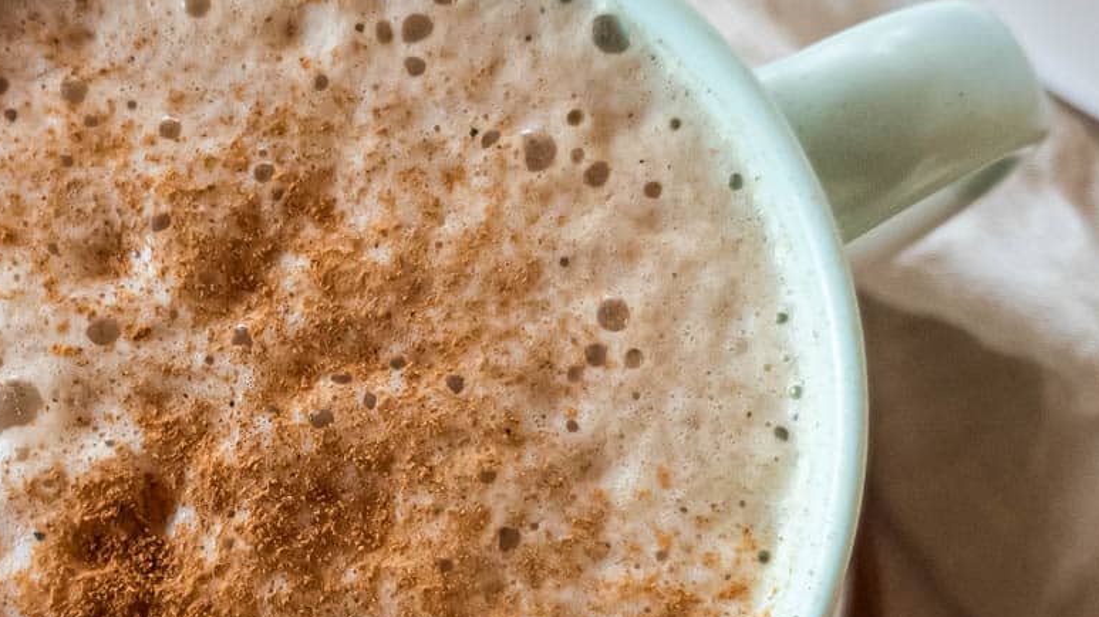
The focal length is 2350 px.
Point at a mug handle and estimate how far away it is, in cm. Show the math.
Pixel: (910, 115)
Endpoints: (803, 149), (1034, 74)
Size in the image = sqrt((1034 - 803)**2 + (149 - 74)**2) = 243 px
Real size ~ 2.0 cm
Distance from the camera = focal length * real size / size in the image = 2350 * 2.0 / 243 = 19.3 cm
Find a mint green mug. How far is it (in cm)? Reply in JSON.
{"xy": [818, 202], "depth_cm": 19.1}
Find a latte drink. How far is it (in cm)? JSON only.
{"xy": [250, 417], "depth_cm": 19.5}
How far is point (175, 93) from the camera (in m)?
0.20
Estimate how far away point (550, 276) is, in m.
0.20
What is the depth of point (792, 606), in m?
0.19
